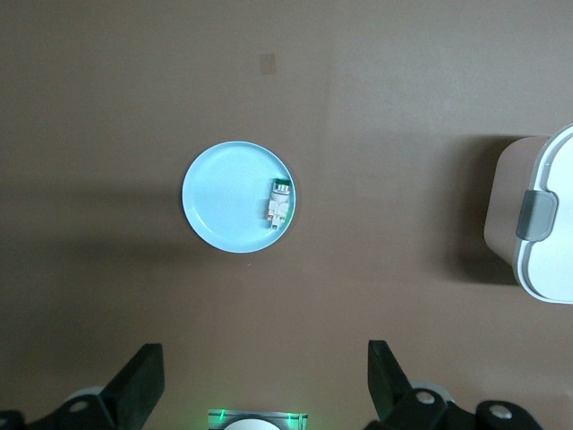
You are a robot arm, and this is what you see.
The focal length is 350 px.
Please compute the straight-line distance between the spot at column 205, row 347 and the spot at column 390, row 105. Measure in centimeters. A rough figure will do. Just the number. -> 54
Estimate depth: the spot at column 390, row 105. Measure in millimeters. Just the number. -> 546
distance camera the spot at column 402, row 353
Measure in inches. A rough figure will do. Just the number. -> 26
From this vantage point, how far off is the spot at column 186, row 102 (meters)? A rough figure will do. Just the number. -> 0.55
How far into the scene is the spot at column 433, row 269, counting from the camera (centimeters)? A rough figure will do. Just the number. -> 61
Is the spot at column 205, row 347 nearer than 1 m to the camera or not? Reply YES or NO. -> YES
